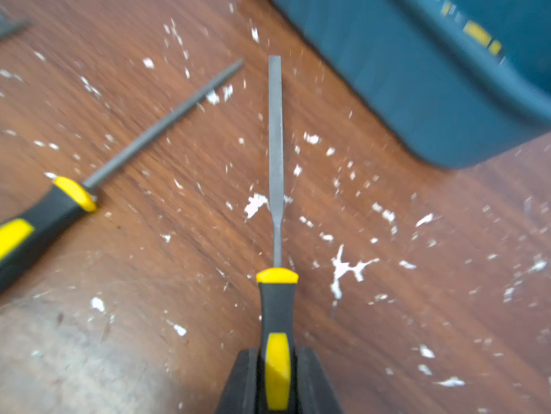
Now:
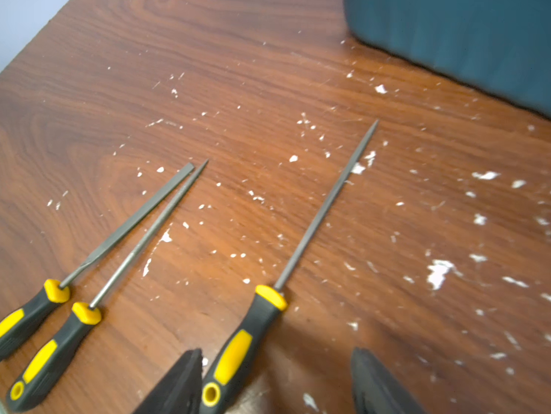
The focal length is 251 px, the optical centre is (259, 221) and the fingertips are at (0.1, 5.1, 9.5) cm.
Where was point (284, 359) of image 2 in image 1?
[79, 263]
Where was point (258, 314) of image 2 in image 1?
[51, 207]
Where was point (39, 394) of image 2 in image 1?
out of view
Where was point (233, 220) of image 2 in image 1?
[50, 104]
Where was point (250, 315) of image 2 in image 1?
[38, 206]
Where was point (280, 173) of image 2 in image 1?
[128, 72]
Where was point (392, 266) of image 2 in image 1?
[218, 191]
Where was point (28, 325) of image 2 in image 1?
out of view
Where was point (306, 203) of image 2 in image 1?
[149, 112]
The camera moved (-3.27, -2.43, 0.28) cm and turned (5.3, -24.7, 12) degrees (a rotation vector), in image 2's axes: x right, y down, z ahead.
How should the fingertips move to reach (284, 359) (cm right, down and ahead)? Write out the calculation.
Same point in image 1: (79, 263)
Lens distortion: small
With the camera's turn undone = (79, 263) rotated by (-5.3, 24.7, -12) degrees = (220, 299)
Disparity in x = 220 - 284 = -64 px
Pixels from centre = 220 - 259 = -39 px
Depth = (focal length · move right - pixels from centre · move ahead) / disparity = (251 · (-3.27) - (-39) · 0.28) / (-64) = (-820.77 - (-10.92)) / (-64) = -809.85 / (-64) = 12.7 cm
Right of the camera ≈ 1.2 cm
Down from the camera ≈ 6.5 cm
From the fingertips = (right, down, depth) - fingertips = (1.2, 6.5, 12.7) - (0.1, 5.1, 9.5) = (1.1, 1.4, 3.2) cm
Between the fingers? no
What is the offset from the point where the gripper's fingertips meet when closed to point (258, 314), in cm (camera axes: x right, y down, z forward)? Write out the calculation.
Same point in image 1: (51, 207)
Lens distortion: small
With the camera's turn undone = (51, 207) rotated by (-5.3, 24.7, -12) degrees = (194, 256)
Disparity in x = 194 - 258 = -64 px
Pixels from centre = 194 - 259 = -65 px
Depth = (focal length · move right - pixels from centre · move ahead) / disparity = (251 · (-3.27) - (-65) · 0.28) / (-64) = (-820.77 - (-18.2)) / (-64) = -802.57 / (-64) = 12.5 cm
Right of the camera ≈ -0.1 cm
Down from the camera ≈ 4.3 cm
From the fingertips = (right, down, depth) - fingertips = (-0.1, 4.3, 12.5) - (0.1, 5.1, 9.5) = (-0.2, -0.8, 3.0) cm
Between the fingers? no
